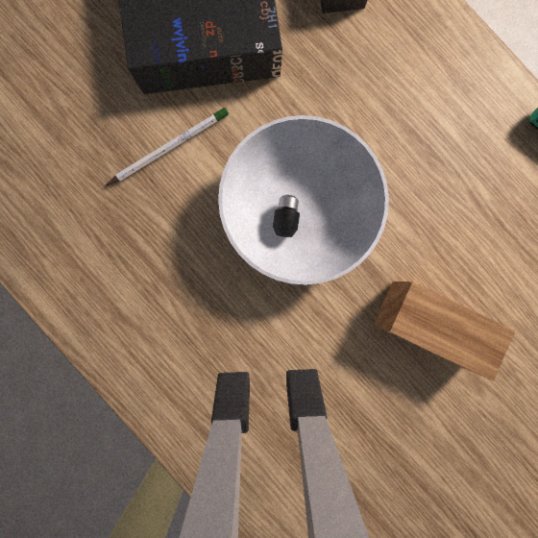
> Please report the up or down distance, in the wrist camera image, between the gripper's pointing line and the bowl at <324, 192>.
up by 10 mm
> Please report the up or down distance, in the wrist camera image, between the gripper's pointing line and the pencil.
up by 48 mm
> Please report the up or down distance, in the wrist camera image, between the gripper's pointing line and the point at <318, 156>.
up by 41 mm
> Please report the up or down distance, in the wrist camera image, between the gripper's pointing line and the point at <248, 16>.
up by 145 mm
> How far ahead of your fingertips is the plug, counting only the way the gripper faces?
about 164 mm
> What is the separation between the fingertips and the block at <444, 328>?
about 195 mm
